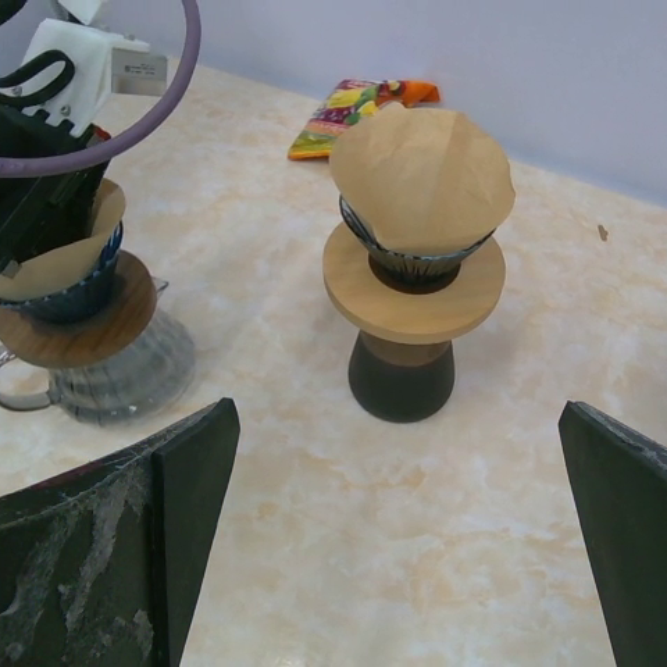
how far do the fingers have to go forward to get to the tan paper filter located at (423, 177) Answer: 7.1 in
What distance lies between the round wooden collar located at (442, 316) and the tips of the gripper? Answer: 7.4 in
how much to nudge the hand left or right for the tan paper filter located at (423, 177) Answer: right by 0.4 in
